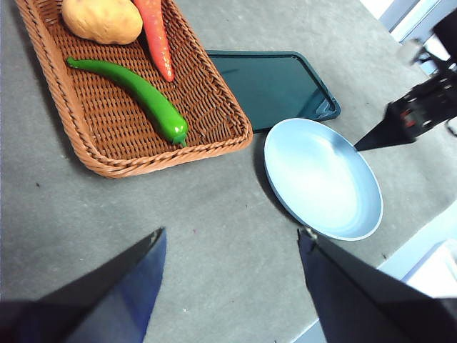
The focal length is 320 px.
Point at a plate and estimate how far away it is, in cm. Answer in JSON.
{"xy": [324, 182], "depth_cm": 47.7}
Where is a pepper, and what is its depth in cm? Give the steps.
Pixel: (170, 123)
Opposite edges: (89, 59), (186, 132)
Apparent span = √((186 - 89)² + (132 - 59)²) = 121 px
Physical span ≈ 14.3 cm
Depth = focal length · physical span / apparent span = 320 · 14.3 / 121 = 37.8 cm
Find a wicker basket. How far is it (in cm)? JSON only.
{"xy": [115, 139], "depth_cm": 35.3}
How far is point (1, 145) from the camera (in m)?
0.312
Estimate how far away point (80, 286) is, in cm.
8.5
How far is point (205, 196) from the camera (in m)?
0.378
